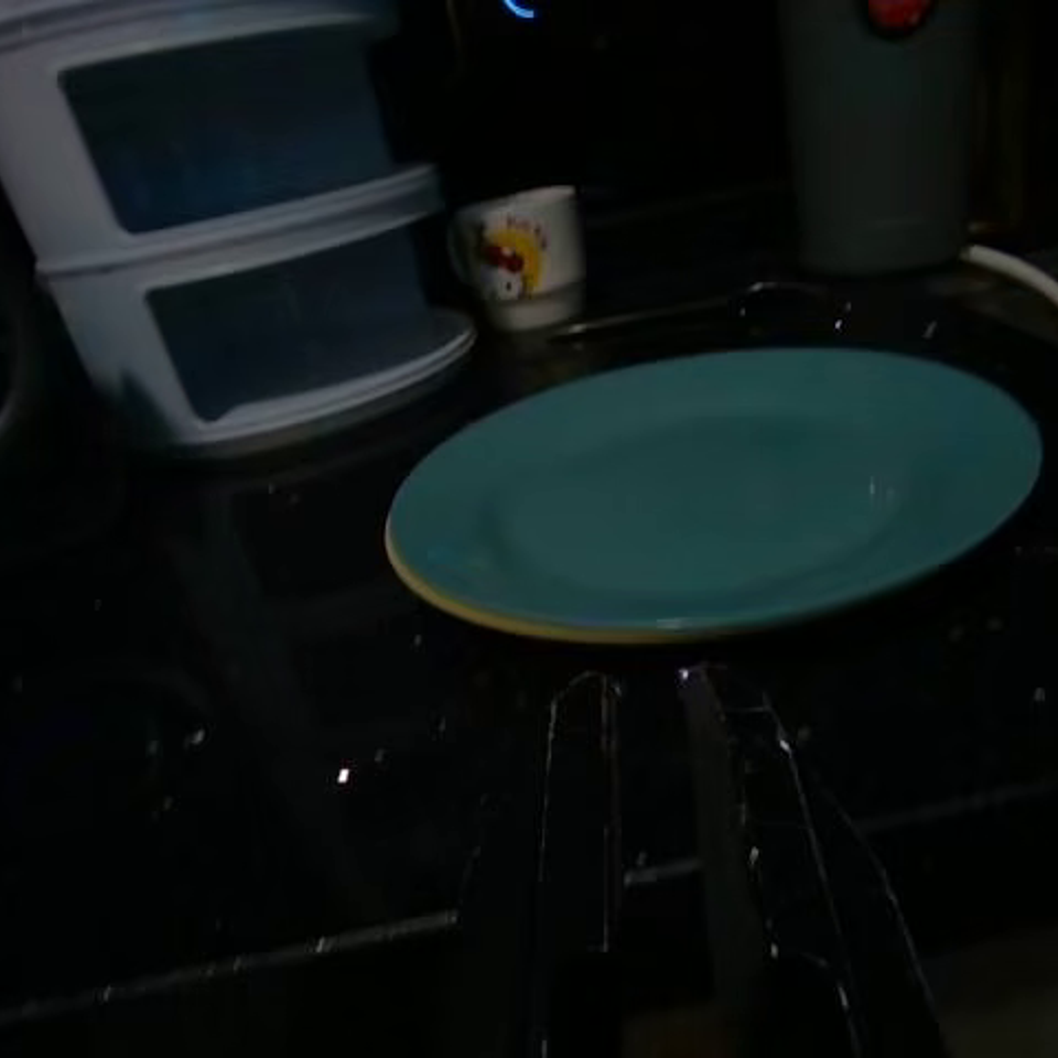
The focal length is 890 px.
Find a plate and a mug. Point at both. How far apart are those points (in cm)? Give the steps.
Plate: pixel (721, 494), depth: about 32.4 cm
Mug: pixel (514, 247), depth: about 59.1 cm
Offset across the image: about 20.0 cm
Depth offset = 59.1 - 32.4 = 26.7 cm
Straight-line distance = sqrt(offset across the image^2 + depth offset^2) = sqrt(20.0^2 + 26.7^2) = 33.4 cm
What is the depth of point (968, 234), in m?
0.60
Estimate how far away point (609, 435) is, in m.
0.40
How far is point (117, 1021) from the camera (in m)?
0.18
